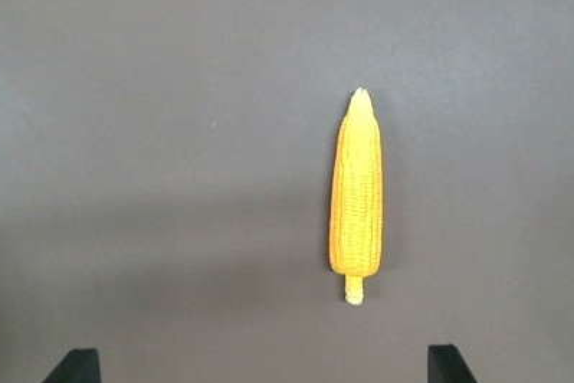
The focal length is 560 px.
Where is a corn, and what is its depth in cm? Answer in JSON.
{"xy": [357, 185], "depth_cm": 52.3}
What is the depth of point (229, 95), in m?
0.56
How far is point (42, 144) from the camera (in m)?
0.57
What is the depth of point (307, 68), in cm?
55.8
